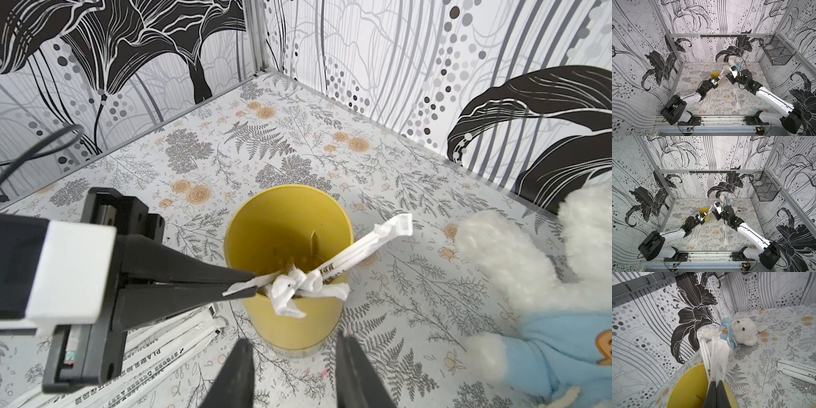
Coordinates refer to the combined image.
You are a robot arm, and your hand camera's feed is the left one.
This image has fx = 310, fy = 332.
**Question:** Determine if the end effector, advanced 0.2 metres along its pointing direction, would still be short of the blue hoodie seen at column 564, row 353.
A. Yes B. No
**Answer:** B

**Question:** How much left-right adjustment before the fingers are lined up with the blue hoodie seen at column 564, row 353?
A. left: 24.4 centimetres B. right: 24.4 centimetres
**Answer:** B

